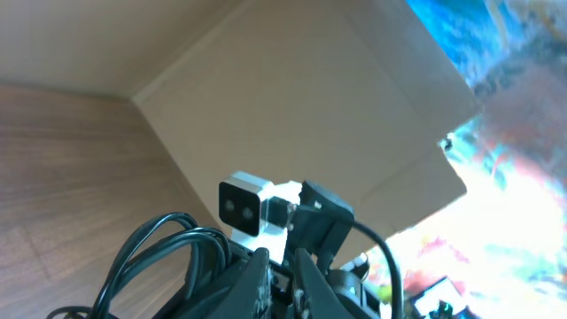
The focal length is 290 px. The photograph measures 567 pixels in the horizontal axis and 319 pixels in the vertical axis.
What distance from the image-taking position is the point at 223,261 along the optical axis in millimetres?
214

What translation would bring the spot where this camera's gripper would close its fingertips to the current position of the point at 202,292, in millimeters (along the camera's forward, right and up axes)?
(94, -53, -54)

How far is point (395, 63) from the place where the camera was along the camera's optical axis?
74.3cm

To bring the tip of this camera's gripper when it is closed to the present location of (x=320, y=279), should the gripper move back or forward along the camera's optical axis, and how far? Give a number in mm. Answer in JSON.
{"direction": "back", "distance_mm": 25}

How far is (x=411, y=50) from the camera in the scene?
0.73m

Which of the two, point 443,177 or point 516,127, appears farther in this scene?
point 516,127

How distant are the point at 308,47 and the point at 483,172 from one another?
1.96 meters

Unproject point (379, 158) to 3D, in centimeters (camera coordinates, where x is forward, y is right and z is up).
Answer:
(78.2, 26.1, 0.6)

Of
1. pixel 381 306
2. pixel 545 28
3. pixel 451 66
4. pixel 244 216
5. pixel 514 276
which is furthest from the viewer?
pixel 514 276

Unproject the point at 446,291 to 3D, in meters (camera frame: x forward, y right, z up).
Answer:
(2.175, 1.248, -1.008)

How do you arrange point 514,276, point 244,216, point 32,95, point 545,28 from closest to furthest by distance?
point 244,216
point 32,95
point 545,28
point 514,276

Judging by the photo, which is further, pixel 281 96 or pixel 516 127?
pixel 516 127

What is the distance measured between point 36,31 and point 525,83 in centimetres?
264.2

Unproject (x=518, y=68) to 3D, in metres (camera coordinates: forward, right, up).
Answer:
(2.012, 1.665, 0.650)

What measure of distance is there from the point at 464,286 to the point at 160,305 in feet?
7.75

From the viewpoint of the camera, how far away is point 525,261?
6.767 ft

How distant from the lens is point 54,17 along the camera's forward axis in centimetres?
50.7

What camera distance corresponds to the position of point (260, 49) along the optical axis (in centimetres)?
81.4

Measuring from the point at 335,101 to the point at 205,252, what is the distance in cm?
66.3

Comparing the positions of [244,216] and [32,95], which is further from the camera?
[32,95]

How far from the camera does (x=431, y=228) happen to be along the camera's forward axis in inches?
85.79

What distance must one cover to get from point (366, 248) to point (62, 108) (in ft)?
2.76

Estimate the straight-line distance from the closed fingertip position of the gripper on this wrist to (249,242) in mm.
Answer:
153

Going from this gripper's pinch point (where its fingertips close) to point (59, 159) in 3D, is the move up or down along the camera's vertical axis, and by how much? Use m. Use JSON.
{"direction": "up", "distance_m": 0.036}

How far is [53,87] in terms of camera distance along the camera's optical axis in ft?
2.09

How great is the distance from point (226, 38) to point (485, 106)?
2058 millimetres

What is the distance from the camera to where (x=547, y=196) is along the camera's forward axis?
2013mm
